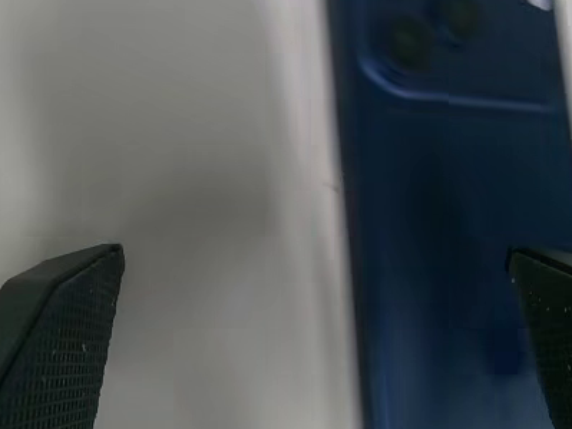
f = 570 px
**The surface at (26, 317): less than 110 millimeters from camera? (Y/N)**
Y

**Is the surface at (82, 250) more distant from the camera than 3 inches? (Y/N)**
Y

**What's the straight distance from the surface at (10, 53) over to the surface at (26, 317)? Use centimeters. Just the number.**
5.2

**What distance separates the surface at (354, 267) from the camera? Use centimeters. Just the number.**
12.5

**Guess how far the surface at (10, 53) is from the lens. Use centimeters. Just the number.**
9.5

